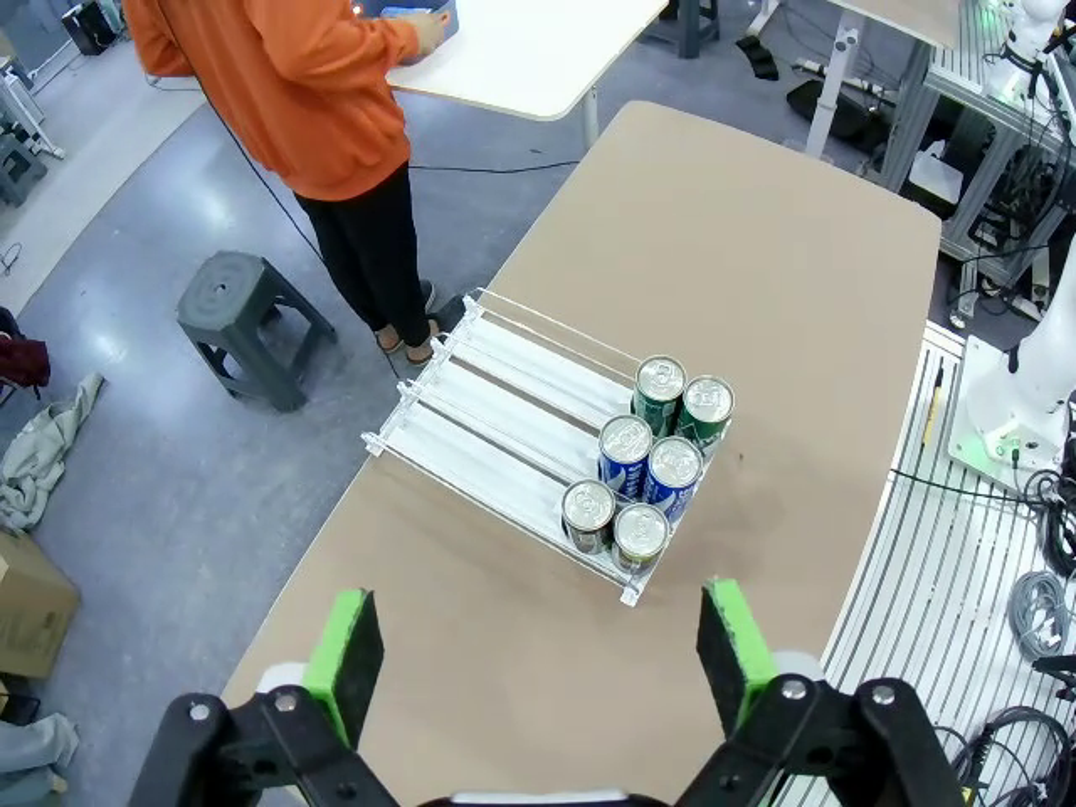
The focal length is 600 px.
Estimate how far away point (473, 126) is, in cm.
232.0
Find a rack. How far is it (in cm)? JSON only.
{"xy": [510, 404], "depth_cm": 75.4}
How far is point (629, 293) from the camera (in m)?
0.815
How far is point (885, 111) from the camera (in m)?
2.205
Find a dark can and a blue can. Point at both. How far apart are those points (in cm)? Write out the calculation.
Dark can: pixel (659, 379), depth ~ 59.8 cm
Blue can: pixel (675, 471), depth ~ 55.8 cm
Gap in the image plane ~ 8.9 cm
Depth gap = 59.8 - 55.8 = 4.0 cm
Distance = sqrt(gap in the image plane**2 + depth gap**2) = sqrt(8.9**2 + 4.0**2) = 9.8 cm
